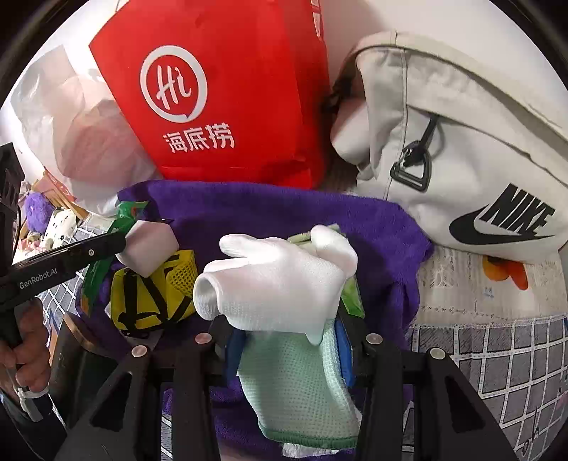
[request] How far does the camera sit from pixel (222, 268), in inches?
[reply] 4.3 in.
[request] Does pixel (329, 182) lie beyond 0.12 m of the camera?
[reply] Yes.
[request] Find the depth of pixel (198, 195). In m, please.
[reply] 0.237 m.
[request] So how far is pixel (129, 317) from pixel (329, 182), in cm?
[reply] 25.8 cm.
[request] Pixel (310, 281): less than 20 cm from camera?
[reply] Yes.
